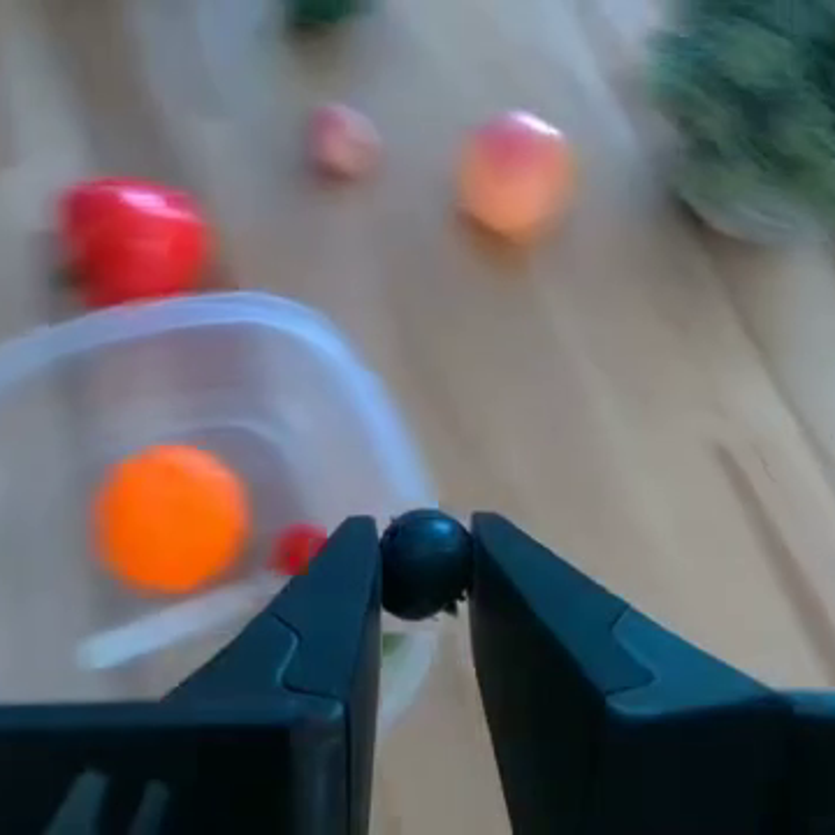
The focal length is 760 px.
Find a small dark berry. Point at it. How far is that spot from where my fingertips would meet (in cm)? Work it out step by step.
Where the fingertips would meet: pixel (432, 551), depth ~ 10.9 cm
Small dark berry: pixel (420, 557), depth ~ 9.8 cm
Ahead = object depth - fingertip depth = 9.8 - 10.9 = -1.1 cm
Right of the fingertips ~ -0.3 cm
Down from the fingertips ~ -0.1 cm
Straight-line distance = sqrt(ahead**2 + right**2 + down**2) = sqrt((-1.1)**2 + (-0.3)**2 + (-0.1)**2) = 1.1 cm
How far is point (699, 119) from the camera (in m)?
0.30
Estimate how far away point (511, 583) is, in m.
0.08
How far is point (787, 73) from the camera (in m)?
0.28
